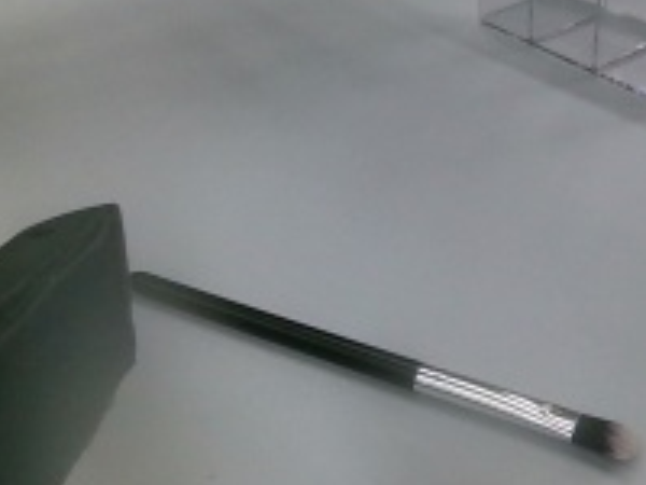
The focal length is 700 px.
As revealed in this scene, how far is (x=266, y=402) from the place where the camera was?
188 millimetres

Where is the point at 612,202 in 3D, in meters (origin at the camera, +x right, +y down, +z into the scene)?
(0.096, -0.013, 0.225)

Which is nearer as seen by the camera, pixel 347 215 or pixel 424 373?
pixel 424 373

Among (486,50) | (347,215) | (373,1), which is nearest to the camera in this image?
(347,215)

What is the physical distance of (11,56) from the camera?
406mm

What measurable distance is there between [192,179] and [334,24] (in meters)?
0.15

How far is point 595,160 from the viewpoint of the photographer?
245 millimetres

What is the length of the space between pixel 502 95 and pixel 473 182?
6.6 cm

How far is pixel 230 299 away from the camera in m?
0.22

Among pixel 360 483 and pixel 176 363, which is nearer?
pixel 360 483

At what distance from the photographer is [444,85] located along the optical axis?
30.4 cm

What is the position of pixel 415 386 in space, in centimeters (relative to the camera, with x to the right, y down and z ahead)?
(2.4, 3.6, 18.1)

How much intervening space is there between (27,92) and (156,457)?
248 mm

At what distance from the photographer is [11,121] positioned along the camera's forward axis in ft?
1.12

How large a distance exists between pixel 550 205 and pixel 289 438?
11.6cm

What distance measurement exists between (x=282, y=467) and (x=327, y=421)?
16 millimetres

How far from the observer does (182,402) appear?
0.19 m

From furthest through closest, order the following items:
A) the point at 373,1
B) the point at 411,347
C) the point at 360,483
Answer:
the point at 373,1 > the point at 411,347 > the point at 360,483

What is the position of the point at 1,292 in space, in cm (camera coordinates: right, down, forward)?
(-3.0, 0.5, 7.1)

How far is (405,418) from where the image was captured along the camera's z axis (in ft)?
0.58

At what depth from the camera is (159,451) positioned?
18.2cm

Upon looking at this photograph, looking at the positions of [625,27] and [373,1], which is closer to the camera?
[625,27]

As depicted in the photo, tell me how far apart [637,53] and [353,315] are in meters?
0.16
